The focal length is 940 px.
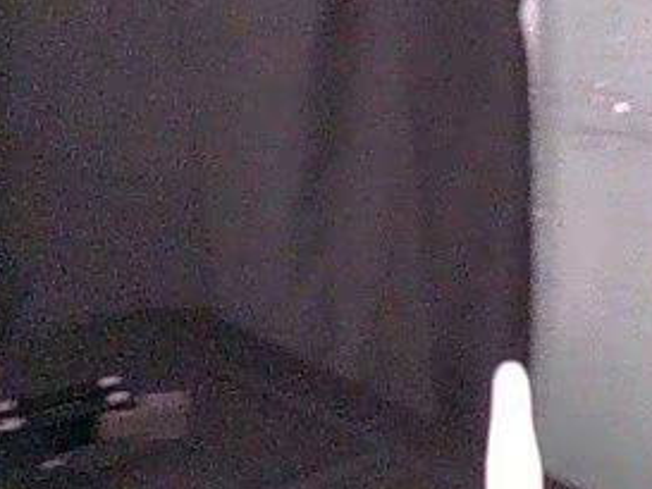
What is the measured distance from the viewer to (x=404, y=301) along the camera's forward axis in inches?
35.06

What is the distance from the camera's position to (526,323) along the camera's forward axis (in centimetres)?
88.7

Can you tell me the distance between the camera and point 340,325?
879mm

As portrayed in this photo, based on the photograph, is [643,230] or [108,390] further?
[643,230]

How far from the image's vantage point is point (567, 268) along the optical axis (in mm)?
866

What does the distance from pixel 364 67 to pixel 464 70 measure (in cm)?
8.8

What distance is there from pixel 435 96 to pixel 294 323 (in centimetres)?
24.0

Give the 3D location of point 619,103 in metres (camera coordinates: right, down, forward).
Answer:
(0.254, -0.122, 0.785)

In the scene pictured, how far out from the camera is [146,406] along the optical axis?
38.7cm

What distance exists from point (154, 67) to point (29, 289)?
199 millimetres

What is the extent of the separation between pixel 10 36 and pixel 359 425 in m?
0.38

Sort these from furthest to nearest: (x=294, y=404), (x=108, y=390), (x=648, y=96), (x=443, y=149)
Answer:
1. (x=443, y=149)
2. (x=648, y=96)
3. (x=294, y=404)
4. (x=108, y=390)

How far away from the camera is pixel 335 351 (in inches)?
34.80

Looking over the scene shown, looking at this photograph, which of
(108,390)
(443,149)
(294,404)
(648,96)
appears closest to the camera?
(108,390)

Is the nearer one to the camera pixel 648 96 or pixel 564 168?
pixel 648 96

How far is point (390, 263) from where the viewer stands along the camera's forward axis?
0.88 metres

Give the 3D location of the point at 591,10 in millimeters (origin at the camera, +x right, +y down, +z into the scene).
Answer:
(231, -204, 789)

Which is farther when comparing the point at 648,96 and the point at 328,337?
the point at 328,337

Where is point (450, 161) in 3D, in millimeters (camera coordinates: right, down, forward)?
(114, -76, 846)

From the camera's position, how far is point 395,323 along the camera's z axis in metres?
0.89

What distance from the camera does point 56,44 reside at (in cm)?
72.2

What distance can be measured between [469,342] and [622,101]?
0.880 ft

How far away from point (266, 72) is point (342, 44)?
70 millimetres
